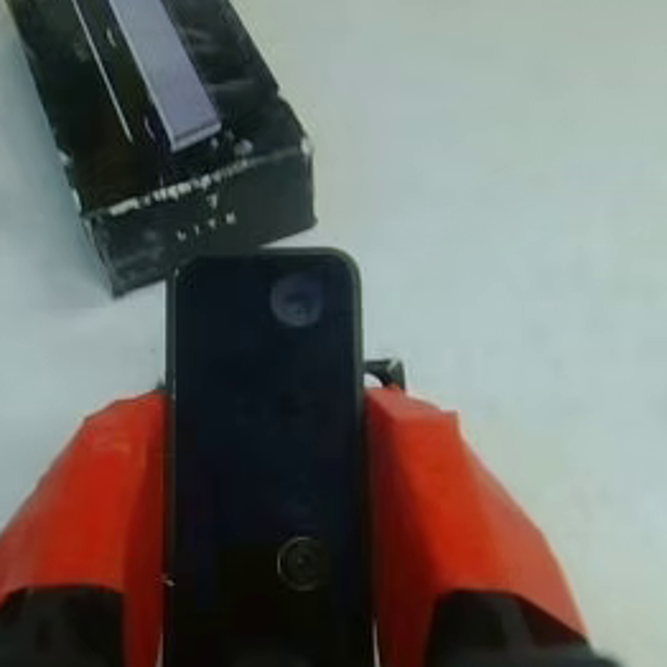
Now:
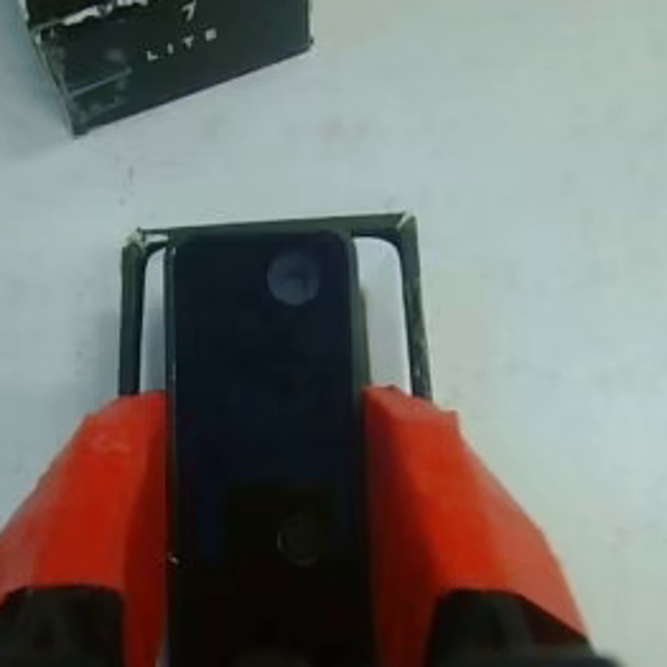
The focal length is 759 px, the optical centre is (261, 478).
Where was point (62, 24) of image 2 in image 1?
[108, 213]
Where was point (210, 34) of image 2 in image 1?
[230, 218]
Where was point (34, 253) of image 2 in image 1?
[74, 395]
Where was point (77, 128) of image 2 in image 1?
[116, 292]
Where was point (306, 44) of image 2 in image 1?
[311, 223]
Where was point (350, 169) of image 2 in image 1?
hidden
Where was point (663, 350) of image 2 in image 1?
[632, 475]
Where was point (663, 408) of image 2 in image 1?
[636, 527]
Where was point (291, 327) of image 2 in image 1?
moved
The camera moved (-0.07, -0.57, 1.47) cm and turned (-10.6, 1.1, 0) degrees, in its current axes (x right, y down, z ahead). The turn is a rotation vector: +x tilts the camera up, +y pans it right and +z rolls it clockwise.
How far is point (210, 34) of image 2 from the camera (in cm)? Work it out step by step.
Match in image 1: (230, 218)
Lens distortion: small
Without the rotation = (230, 218) rotated by (10.6, -1.1, 0) degrees = (212, 48)
Shift in y = 48 - 34 = 14 px
Pixels from centre = 48 - 478 = -430 px
Depth = (focal length × move down - pixels from centre × move ahead) / shift = (759 × (-0.57) - (-430) × 1.47) / 14 = (-432.63 - (-632.1)) / 14 = 199.47 / 14 = 14.2 cm
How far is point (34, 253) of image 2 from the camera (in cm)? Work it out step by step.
Match in image 1: (74, 395)
Lens distortion: small
Without the rotation = (74, 395) rotated by (10.6, -1.1, 0) degrees = (51, 247)
Shift in x = 51 - 34 = 17 px
Pixels from centre = 51 - 261 = -210 px
Depth = (focal length × move right - pixels from centre × move ahead) / shift = (759 × (-0.07) - (-210) × 1.47) / 17 = (-53.13 - (-308.7)) / 17 = 255.57 / 17 = 15.0 cm
